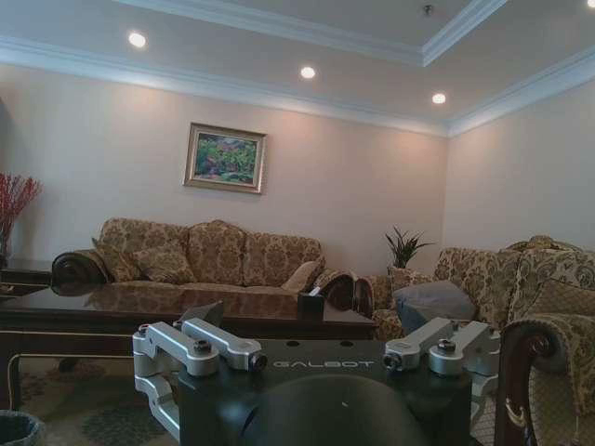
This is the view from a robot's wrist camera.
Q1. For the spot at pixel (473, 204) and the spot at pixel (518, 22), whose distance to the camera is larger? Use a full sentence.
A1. Of the spot at pixel (473, 204) and the spot at pixel (518, 22), the more distant from the viewpoint is the spot at pixel (473, 204).

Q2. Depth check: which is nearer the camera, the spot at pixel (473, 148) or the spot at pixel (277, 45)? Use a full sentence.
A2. For the spot at pixel (473, 148) versus the spot at pixel (277, 45), closer to the camera is the spot at pixel (277, 45).

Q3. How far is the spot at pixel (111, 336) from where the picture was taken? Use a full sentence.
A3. Looking through the camera, the spot at pixel (111, 336) is about 1.51 meters away.

